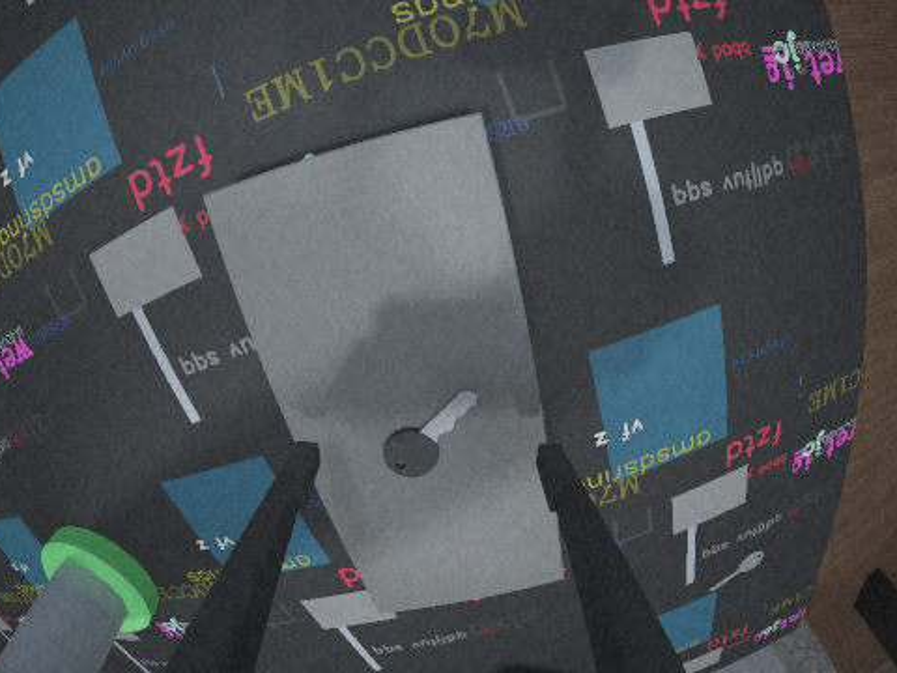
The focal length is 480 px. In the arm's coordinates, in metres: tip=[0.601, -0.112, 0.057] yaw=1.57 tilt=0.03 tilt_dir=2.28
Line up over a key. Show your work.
Key: at (425, 438)
Spot straight below the gripper: (427, 418)
Offset right in the image ≈ -0.001 m
Offset up in the image ≈ -0.006 m
Image right, in the arm's axes = (cos(yaw), sin(yaw)) = (cos(1.57), sin(1.57)) = (0.001, 1.000)
Image up, in the arm's axes = (-sin(yaw), cos(yaw)) = (-1.000, 0.001)
Move = offset right × image right + offset up × image up = -0.001 × (0.001, 1.000) + (-0.006) × (-1.000, 0.001) = (0.006, -0.001) m
Goal = tip + move = (0.601, -0.112) + (0.006, -0.001) = (0.607, -0.113) m
Distance to move = √(0.006² + (-0.001)²) = 0.006 m
Lined up before the move (within 0.02 m)? 0.006 < 0.02, so yes
